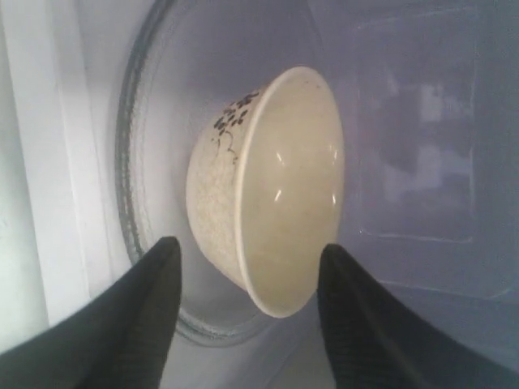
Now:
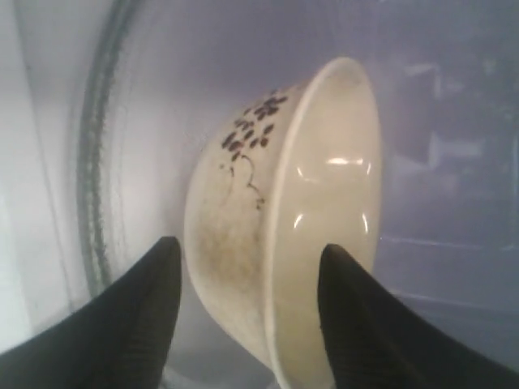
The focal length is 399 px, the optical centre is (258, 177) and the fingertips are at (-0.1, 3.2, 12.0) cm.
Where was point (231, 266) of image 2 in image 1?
[215, 204]
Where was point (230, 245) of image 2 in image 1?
[215, 191]
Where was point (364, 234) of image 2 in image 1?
[331, 207]
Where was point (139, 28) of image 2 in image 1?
[159, 42]
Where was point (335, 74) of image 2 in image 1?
[295, 78]
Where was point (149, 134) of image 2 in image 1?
[164, 119]
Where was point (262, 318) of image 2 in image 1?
[234, 238]
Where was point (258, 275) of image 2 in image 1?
[232, 208]
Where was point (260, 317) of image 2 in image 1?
[233, 237]
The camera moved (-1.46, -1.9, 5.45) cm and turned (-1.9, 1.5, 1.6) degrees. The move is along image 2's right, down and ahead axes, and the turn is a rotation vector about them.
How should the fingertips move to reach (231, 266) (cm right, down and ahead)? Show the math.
Same point in image 1: (215, 204)
Lens distortion: small
Corrected for the turn = (215, 204) rotated by (1.9, -1.5, -1.6) degrees = (205, 192)
Disparity in y = 192 - 266 = -74 px
Pixels from centre = 192 - 177 = 15 px
Depth = (focal length × move down - pixels from centre × move ahead) / disparity = (399 × (-1.9) - 15 × 5.45) / (-74) = (-758.1 - 81.75) / (-74) = -839.85 / (-74) = 11.3 cm
Right of the camera = (x - centre x) × depth / focal length = (231 - 258) × 11.3 / 399 = -0.8 cm
Down from the camera = (y - centre y) × depth / focal length = (266 - 177) × 11.3 / 399 = 2.5 cm
Offset = (right, down, depth) - fingertips = (-0.8, 2.5, 11.3) - (-0.1, 3.2, 12.0) = (-0.7, -0.7, -0.7) cm
Is that point where the fingertips would close? yes
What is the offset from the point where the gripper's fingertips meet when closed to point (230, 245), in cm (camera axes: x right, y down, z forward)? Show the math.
Same point in image 1: (215, 191)
Lens distortion: small
Corrected for the turn = (215, 191) rotated by (1.9, -1.5, -1.6) degrees = (205, 179)
Disparity in y = 179 - 245 = -66 px
Pixels from centre = 179 - 177 = 2 px
Depth = (focal length × move down - pixels from centre × move ahead) / disparity = (399 × (-1.9) - 2 × 5.45) / (-66) = (-758.1 - 10.9) / (-66) = -769 / (-66) = 11.7 cm
Right of the camera = (x - centre x) × depth / focal length = (230 - 258) × 11.7 / 399 = -0.8 cm
Down from the camera = (y - centre y) × depth / focal length = (245 - 177) × 11.7 / 399 = 2.0 cm
Offset = (right, down, depth) - fingertips = (-0.8, 2.0, 11.7) - (-0.1, 3.2, 12.0) = (-0.7, -1.2, -0.3) cm
Is that point where the fingertips would close? maybe
